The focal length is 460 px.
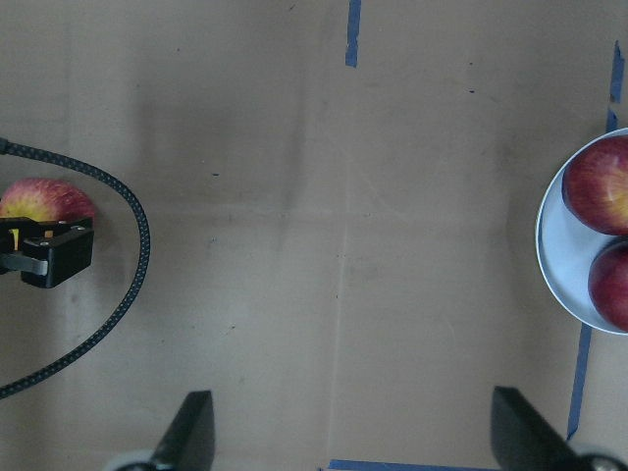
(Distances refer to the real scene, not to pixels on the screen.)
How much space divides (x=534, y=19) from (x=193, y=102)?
0.987 ft

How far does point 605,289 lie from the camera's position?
0.37 metres

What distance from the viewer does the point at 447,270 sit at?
41.2 cm

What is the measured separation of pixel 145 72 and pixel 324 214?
198 millimetres

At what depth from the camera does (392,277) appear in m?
0.41

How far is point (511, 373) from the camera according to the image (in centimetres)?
42.3

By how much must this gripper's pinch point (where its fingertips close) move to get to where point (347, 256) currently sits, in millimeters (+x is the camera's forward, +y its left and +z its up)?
(251, -17, 40)

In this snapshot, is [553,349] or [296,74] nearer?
[296,74]

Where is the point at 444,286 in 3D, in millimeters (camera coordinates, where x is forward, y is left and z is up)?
(414, -118, -44)

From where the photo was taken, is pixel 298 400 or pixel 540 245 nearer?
pixel 540 245

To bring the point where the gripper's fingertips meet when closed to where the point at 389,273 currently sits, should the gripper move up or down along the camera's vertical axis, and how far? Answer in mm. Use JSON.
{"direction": "up", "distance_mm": 25}

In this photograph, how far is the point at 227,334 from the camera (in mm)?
420

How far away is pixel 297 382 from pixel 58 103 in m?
0.33

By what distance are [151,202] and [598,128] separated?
39.9cm

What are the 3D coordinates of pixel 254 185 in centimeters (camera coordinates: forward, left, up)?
(40.5, 5.4, 4.5)

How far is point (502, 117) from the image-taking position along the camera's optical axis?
39.6cm

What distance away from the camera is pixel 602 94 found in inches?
15.48

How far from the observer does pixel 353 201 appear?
0.41 m

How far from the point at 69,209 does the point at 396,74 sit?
0.29 meters

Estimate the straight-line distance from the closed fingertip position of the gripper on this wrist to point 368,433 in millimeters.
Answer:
301

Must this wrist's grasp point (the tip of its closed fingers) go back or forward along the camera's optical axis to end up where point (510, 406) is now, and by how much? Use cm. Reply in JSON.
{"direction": "back", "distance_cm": 3.0}

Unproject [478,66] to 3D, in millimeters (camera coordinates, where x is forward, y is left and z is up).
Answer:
(392, -140, 147)

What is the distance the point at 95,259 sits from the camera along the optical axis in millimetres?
413

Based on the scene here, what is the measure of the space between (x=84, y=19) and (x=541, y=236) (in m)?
0.44
